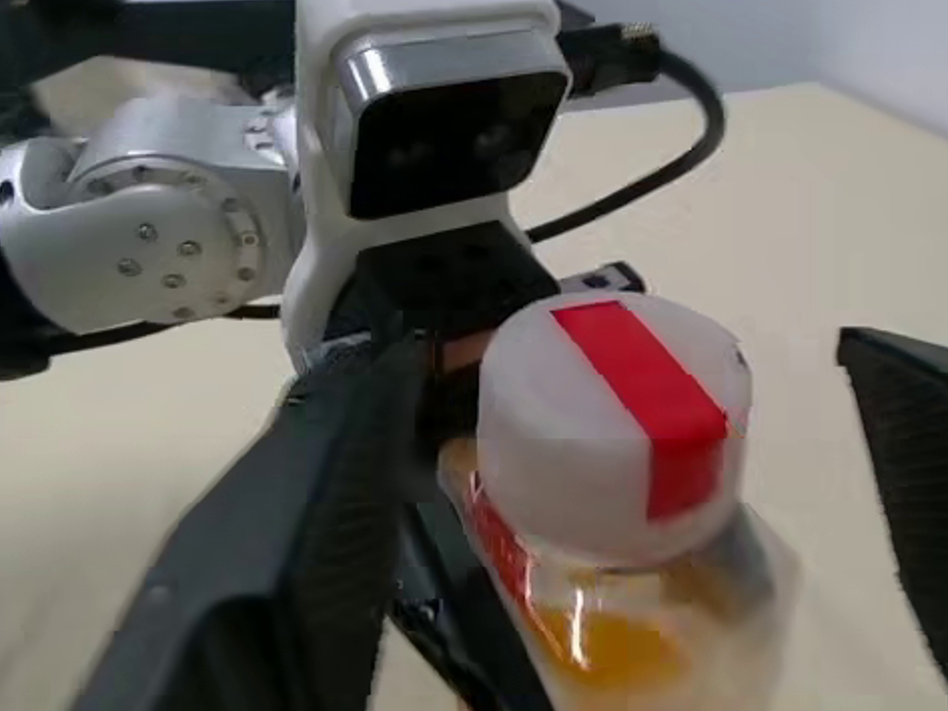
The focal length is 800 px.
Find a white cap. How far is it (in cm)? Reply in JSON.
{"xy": [614, 393], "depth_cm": 9.9}
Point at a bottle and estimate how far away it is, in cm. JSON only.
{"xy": [646, 587], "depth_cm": 10.3}
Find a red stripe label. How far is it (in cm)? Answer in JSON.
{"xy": [676, 413], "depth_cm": 9.6}
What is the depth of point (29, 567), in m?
0.32
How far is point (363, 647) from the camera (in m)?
0.07
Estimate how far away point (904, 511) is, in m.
0.09
